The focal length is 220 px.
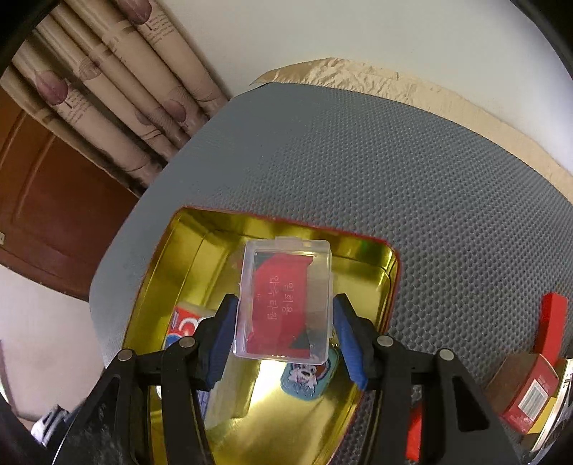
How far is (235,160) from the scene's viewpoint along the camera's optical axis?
286mm

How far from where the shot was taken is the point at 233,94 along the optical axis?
1.850ft

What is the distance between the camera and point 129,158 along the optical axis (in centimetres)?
46.0

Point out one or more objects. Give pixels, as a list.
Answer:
- red cardboard boxes (530, 397)

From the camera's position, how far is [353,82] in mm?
278

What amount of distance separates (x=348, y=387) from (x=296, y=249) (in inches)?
4.41

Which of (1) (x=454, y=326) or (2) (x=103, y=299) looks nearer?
(1) (x=454, y=326)

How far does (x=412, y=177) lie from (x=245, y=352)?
20.8cm

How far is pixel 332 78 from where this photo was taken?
0.976ft

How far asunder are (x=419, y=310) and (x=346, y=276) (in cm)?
6.5

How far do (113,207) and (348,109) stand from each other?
0.656 meters

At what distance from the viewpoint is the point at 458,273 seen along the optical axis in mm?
135

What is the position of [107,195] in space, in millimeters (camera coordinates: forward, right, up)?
(481, -508, 136)

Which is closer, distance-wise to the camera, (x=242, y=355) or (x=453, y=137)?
(x=242, y=355)

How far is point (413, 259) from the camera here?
0.156m

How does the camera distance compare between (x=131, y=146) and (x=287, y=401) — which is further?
(x=131, y=146)

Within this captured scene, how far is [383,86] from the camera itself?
0.252m

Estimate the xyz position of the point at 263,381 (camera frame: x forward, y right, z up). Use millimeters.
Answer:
(154, -16, -113)
